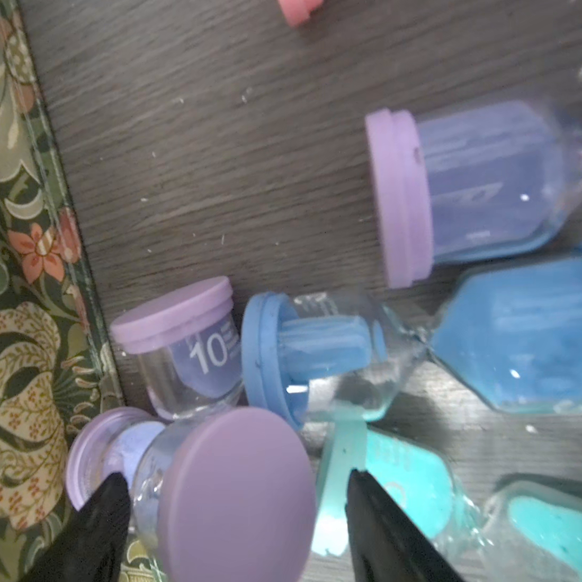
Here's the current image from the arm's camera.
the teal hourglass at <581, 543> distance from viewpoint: 0.110 m.
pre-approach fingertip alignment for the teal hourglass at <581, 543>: 0.101 m to the right / 0.029 m down.
